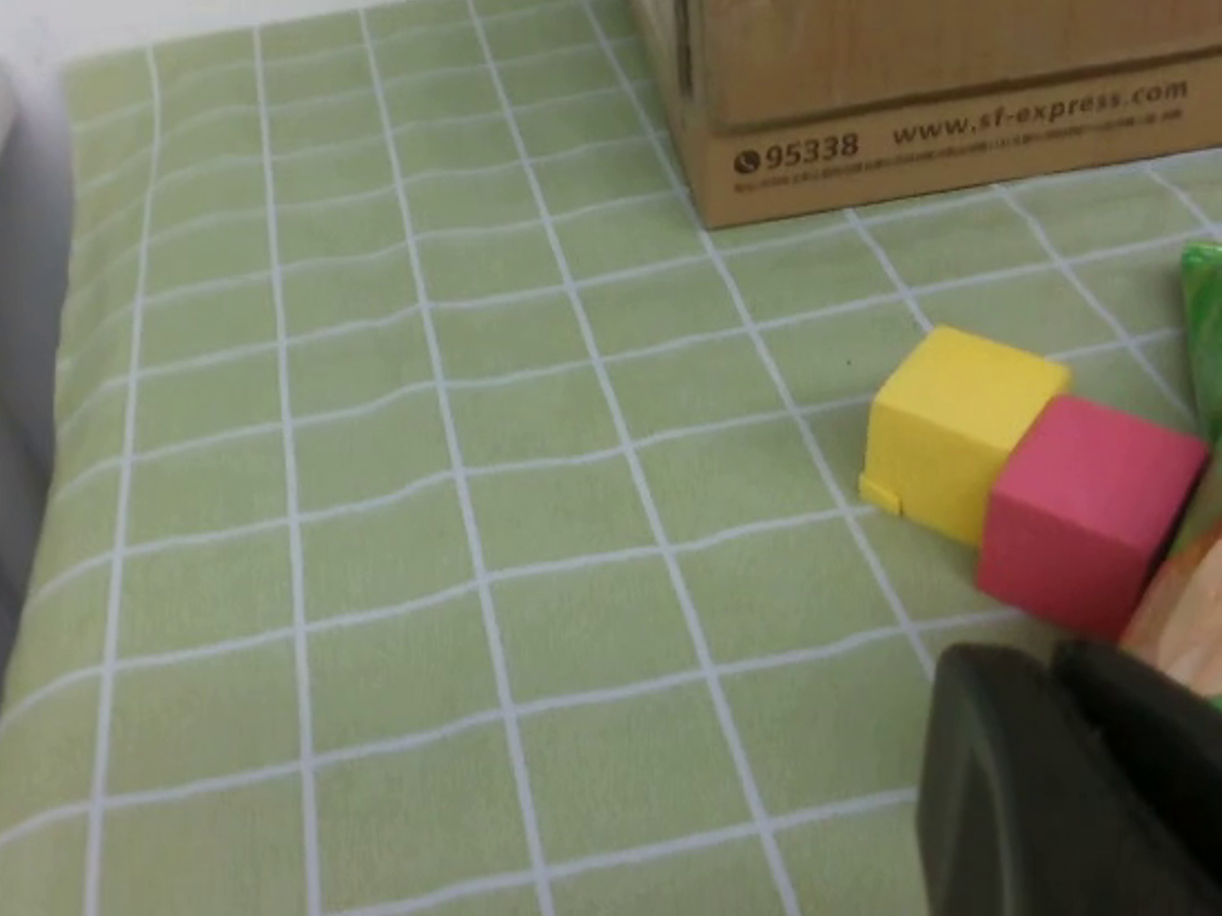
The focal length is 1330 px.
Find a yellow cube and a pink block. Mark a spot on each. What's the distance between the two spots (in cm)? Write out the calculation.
Yellow cube: at (963, 400), depth ≈ 33.3 cm
Pink block: at (1092, 493), depth ≈ 30.4 cm
Gap in the image plane ≈ 2.8 cm
Depth gap = 33.3 − 30.4 = 2.9 cm
Straight-line distance = √(gap in the image plane² + depth gap²) = √(2.8² + 2.9²) = 4.0 cm
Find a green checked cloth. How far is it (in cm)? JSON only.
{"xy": [464, 584], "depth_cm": 35.7}
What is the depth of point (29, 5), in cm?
62.0
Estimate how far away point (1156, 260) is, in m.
0.422
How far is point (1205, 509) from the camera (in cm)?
29.0
